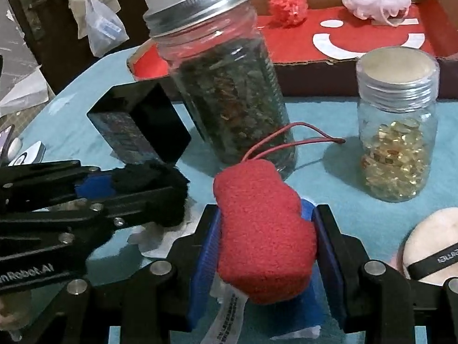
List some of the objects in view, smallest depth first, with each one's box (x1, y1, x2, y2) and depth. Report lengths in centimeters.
small glass jar: [356, 47, 439, 202], 10.9 cm
black box: [87, 80, 191, 164], 19.9 cm

